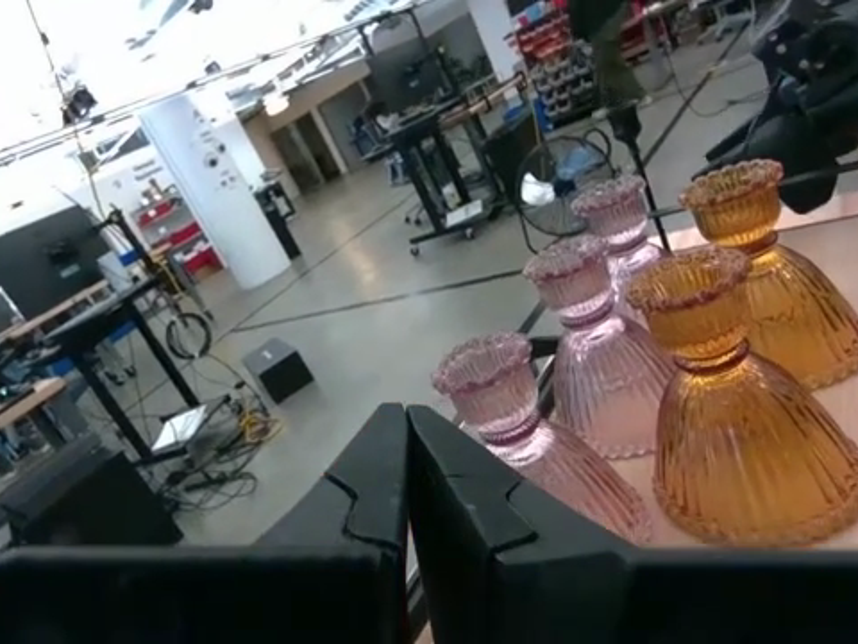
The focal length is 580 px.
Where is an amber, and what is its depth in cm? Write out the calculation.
Pixel: (810, 333)
Edge pixels: (719, 171), (836, 382)
Size in the image = sqrt((836 - 719)^2 + (382 - 171)^2) = 241 px
Real size: about 10.6 cm
Distance = focal length * real size / size in the image = 580 * 10.6 / 241 = 25.5 cm
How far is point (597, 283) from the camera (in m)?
0.26
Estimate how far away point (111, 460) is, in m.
2.29
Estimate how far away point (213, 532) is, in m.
2.34
